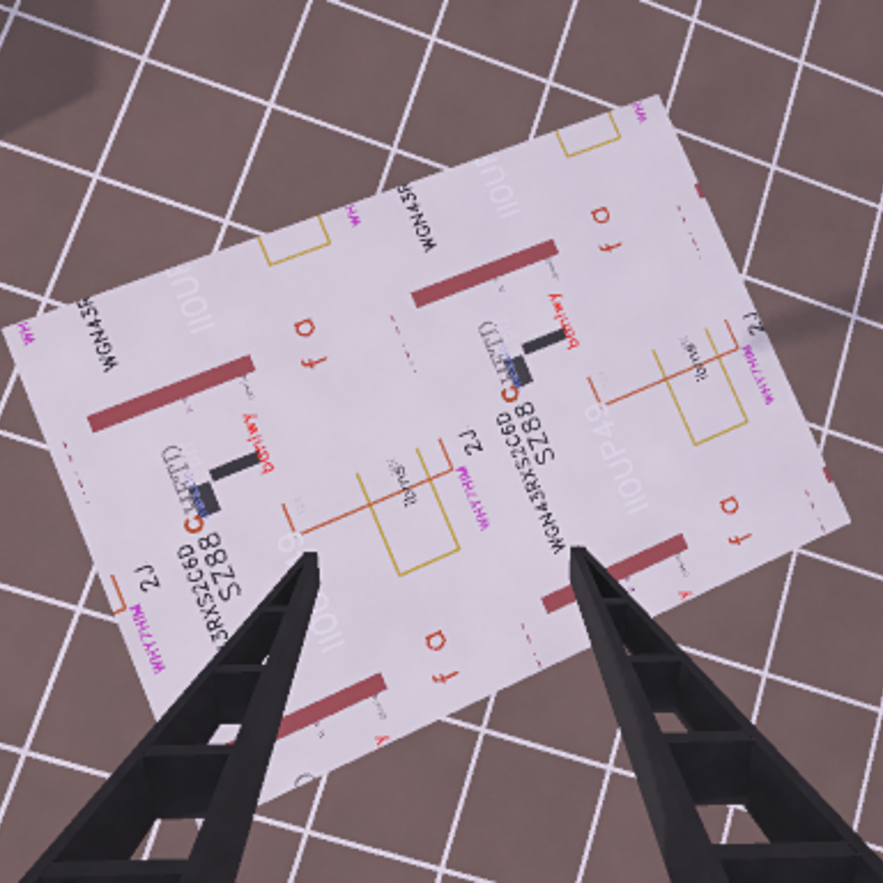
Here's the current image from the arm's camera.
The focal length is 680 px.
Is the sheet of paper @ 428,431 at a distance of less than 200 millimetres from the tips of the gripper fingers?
yes
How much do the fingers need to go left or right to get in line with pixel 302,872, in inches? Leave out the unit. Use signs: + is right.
-2.1
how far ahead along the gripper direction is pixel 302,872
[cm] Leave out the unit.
2.9
